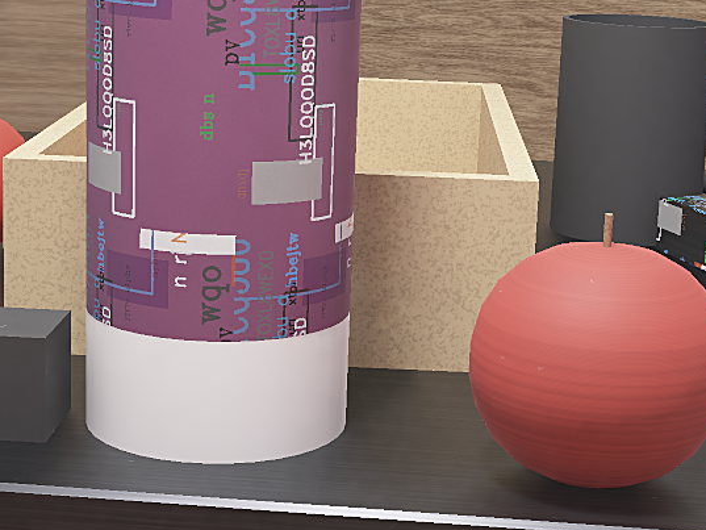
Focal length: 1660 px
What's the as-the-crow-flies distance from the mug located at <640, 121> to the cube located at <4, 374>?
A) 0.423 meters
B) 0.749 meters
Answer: A
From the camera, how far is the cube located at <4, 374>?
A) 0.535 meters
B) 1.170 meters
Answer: A
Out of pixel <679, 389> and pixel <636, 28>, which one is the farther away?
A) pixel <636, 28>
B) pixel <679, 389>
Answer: A
